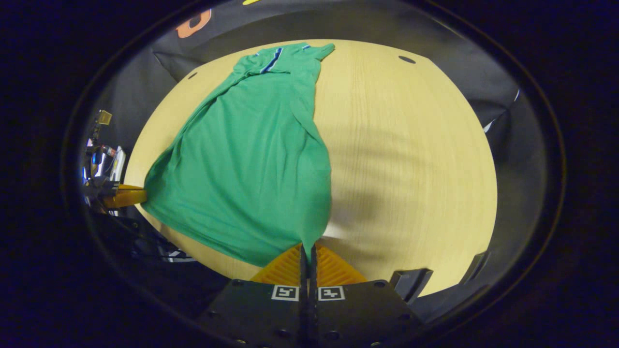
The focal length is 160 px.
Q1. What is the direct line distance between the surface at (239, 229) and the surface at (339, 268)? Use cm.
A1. About 12.5 cm, straight-line.

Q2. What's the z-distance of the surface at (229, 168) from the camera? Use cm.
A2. 18.2 cm or so.

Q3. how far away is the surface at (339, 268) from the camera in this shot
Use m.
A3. That's 0.093 m.

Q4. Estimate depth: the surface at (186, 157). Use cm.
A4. Roughly 19.9 cm.

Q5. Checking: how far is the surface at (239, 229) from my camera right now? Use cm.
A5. Close to 16.0 cm.

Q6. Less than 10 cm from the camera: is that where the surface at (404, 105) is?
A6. no

